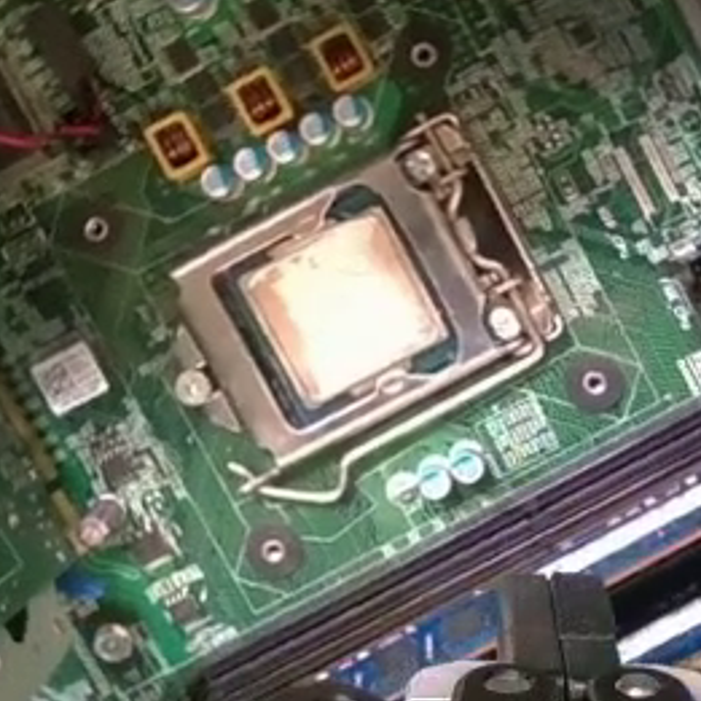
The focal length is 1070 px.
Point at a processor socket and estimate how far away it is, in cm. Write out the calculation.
Location: (385, 299)
Endpoints: (210, 411), (518, 229)
Size in pixels = √((518 − 210)² + (411 − 229)²) = 358 px
True size ≈ 7.2 cm
Distance from the camera = focal length × true size / size in pixels = 1070 × 7.2 / 358 = 21.5 cm
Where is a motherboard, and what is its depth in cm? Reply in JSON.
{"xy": [224, 235], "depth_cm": 21.4}
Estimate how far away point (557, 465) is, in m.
0.220
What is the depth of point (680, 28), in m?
0.213
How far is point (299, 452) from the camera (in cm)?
21.4
